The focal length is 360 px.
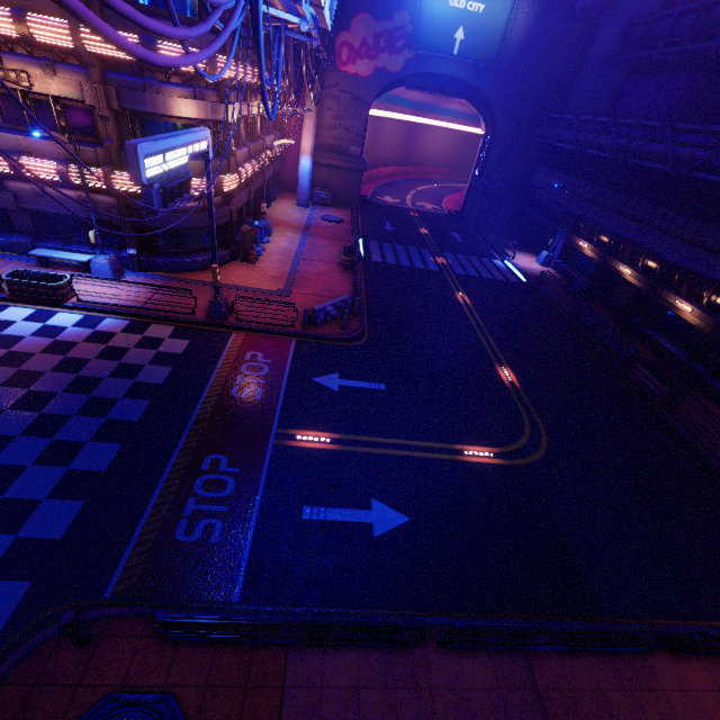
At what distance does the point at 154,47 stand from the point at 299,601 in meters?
18.8

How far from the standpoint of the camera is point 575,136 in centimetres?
2731

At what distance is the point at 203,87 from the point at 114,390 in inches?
548

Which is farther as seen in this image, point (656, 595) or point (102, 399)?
point (102, 399)

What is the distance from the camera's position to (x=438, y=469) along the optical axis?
1146 cm

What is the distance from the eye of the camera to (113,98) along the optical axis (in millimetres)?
14258

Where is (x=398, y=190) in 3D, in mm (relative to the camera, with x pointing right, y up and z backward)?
(5347, 23325, -49594)

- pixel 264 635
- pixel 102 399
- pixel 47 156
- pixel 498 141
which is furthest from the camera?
pixel 498 141

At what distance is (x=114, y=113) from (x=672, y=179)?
28760 mm

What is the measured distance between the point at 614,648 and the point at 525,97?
3987 cm

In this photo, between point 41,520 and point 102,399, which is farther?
point 102,399

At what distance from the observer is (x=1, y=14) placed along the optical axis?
12281 mm

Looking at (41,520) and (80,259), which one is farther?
(80,259)

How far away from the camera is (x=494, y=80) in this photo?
31688mm

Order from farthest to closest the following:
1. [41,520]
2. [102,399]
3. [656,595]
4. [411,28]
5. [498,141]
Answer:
[498,141] > [411,28] > [102,399] > [656,595] > [41,520]

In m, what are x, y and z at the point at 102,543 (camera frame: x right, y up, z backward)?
(-5.84, -4.18, -8.18)

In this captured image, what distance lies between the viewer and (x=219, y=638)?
274 inches

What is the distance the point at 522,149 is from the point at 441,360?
2987 cm

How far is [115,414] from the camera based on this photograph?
11156 mm

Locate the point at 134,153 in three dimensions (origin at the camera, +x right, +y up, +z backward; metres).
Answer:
(-5.04, 4.61, -8.05)

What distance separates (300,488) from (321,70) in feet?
111

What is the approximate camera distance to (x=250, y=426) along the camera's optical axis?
11625 millimetres

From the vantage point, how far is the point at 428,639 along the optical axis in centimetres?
754
